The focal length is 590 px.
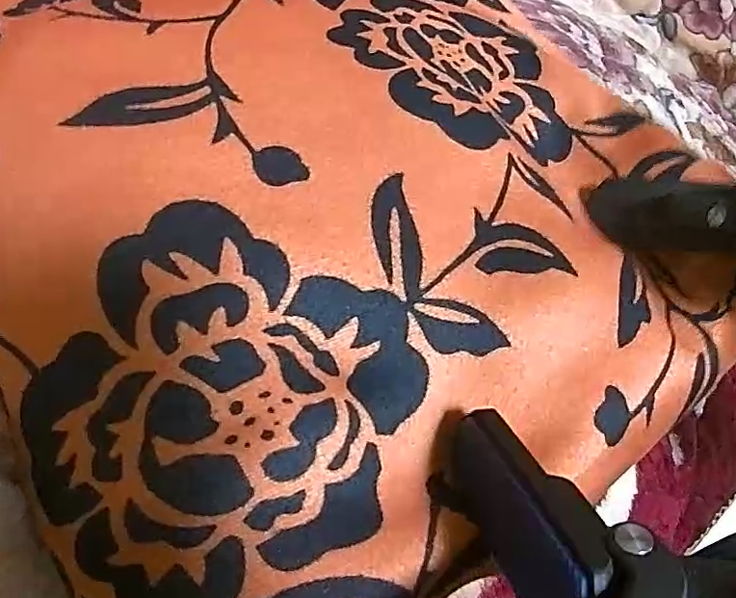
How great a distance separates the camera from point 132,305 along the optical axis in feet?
0.347

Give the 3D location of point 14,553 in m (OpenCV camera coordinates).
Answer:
(-0.092, 0.074, 0.132)

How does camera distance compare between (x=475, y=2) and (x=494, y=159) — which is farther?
(x=475, y=2)

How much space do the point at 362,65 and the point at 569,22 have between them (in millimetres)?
364

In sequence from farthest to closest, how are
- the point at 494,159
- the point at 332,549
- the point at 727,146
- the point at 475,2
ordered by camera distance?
the point at 727,146, the point at 475,2, the point at 494,159, the point at 332,549

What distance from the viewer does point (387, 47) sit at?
17.0cm

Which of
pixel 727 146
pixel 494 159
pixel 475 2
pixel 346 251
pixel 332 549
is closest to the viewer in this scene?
pixel 332 549

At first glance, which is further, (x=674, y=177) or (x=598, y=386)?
(x=674, y=177)

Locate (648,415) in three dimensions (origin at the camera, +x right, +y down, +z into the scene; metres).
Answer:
(0.078, 0.032, 0.147)

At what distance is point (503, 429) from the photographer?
11.1 cm

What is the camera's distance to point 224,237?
0.385 ft

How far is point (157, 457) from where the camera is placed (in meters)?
0.097

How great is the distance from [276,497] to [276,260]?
4.7 cm

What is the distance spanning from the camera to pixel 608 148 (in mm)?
191

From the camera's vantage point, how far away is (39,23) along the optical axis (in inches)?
5.48

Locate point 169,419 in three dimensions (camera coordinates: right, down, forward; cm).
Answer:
(-3.5, 2.2, 10.0)

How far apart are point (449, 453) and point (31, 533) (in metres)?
0.115

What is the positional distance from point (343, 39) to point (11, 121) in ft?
0.321

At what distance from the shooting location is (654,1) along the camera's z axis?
1.747 feet

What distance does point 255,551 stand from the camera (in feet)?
0.307

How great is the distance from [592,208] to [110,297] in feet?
0.450

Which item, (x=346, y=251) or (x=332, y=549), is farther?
(x=346, y=251)
